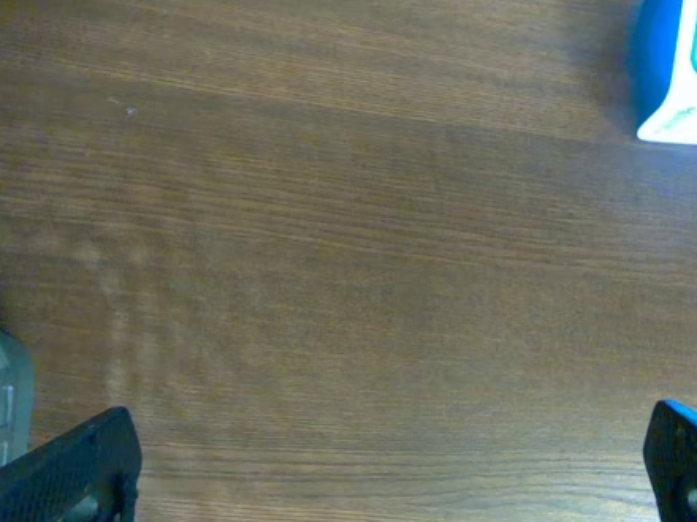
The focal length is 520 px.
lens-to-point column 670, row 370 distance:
0.364m.
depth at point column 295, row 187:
0.379m.
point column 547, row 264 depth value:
0.373m.
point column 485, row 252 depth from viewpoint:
0.374m.
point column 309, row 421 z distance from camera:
0.358m.
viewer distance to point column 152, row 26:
0.392m.
